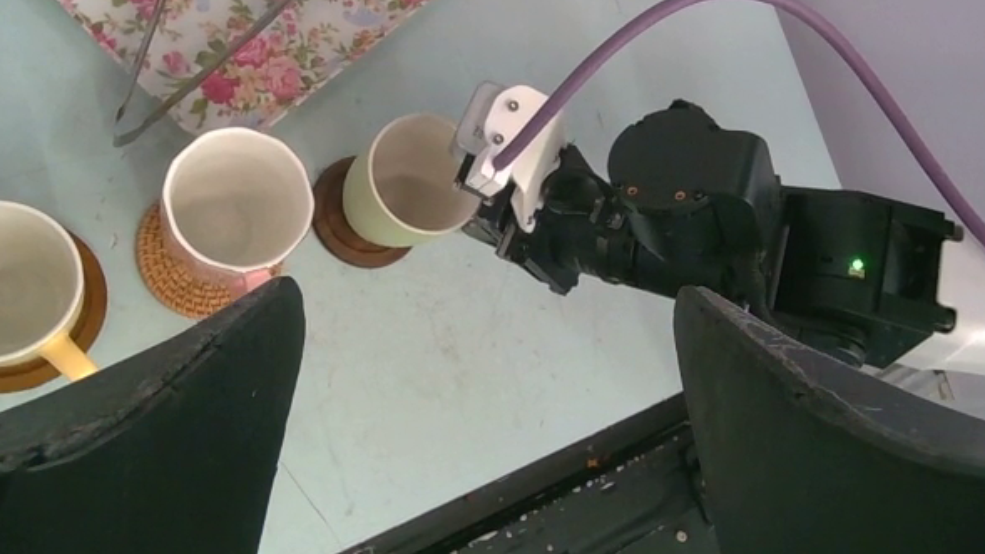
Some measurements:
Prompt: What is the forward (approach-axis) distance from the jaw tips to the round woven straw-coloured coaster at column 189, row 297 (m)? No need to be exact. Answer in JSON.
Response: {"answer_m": 0.19}

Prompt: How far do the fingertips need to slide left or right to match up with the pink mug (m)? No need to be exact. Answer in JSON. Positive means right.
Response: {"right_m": -0.18}

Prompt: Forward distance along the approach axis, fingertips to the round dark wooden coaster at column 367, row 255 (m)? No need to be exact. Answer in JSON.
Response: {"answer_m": 0.25}

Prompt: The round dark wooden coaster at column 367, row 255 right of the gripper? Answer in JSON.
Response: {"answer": false}

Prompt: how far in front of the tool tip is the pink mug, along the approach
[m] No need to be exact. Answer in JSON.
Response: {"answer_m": 0.25}

